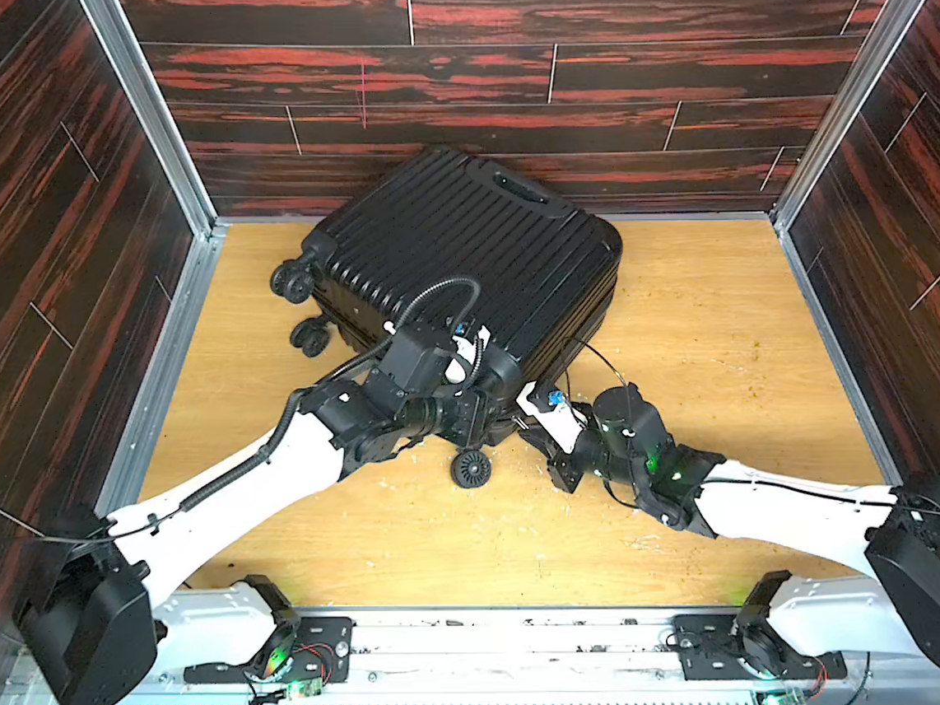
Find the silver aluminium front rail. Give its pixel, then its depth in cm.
(411, 663), 74.6 cm
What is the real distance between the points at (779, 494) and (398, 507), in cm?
51.7
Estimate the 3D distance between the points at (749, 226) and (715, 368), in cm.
36.3
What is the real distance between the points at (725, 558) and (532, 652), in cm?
29.4
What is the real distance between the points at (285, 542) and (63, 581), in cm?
42.3
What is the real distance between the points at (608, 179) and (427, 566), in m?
0.748
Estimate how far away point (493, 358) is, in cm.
77.9
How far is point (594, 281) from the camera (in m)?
0.874
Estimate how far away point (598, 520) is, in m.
0.857
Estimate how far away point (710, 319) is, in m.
1.081
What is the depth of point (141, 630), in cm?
41.9
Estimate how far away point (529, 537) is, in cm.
84.2
